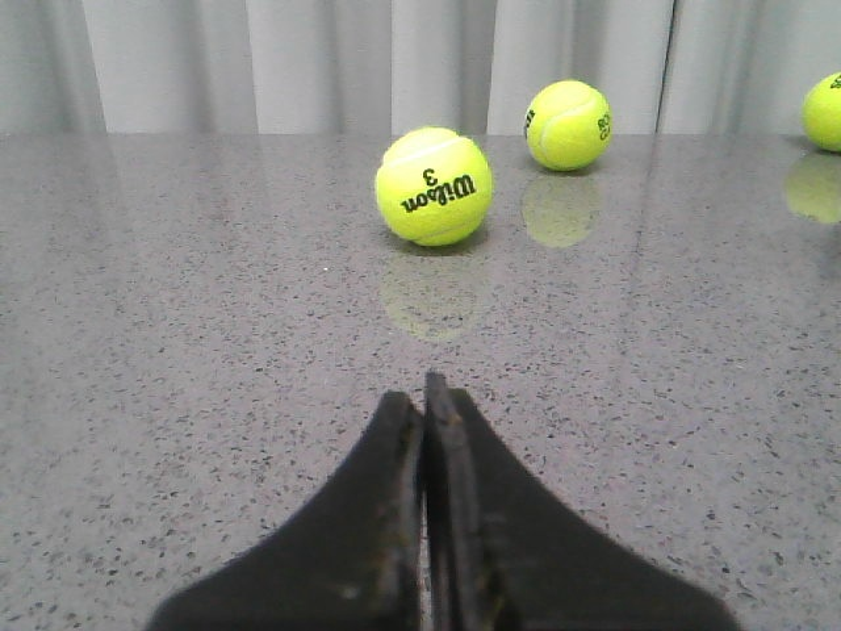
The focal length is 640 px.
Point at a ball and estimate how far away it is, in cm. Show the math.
Position in the image: (434, 184)
Endpoints: (375, 186), (492, 186)
Apparent size = 492 − 375 = 117 px
True size ≈ 6.8 cm
Distance = focal length × true size / apparent size = 640 × 6.8 / 117 = 37.2 cm
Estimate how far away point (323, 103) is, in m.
0.657
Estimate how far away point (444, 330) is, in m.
0.302
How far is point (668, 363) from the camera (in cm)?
27.1
